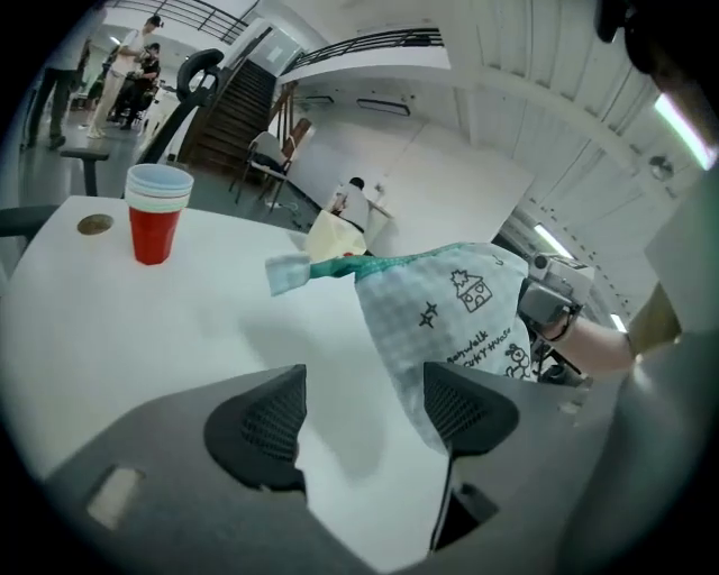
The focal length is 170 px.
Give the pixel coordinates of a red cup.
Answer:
[153,218]

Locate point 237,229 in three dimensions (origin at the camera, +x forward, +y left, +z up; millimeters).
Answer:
(291, 252, 104)

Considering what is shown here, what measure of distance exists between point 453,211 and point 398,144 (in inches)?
62.81

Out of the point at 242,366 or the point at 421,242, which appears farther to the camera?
the point at 421,242

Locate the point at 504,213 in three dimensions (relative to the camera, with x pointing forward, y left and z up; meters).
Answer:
(1.803, -1.935, 0.912)

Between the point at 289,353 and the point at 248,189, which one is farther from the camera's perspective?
the point at 248,189

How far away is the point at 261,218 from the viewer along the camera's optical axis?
1543 mm

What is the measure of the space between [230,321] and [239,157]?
10.875 ft

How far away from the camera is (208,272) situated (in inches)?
7.01

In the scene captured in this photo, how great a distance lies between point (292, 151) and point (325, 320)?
3.00m

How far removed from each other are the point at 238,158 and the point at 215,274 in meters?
3.23

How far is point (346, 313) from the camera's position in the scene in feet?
1.01

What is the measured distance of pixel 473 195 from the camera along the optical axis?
1996 millimetres

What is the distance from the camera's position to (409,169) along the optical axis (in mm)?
2420

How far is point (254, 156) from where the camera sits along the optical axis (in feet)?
4.31

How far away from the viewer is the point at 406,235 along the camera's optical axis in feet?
8.27

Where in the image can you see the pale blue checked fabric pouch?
(449,310)

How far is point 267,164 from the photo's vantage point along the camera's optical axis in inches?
57.70
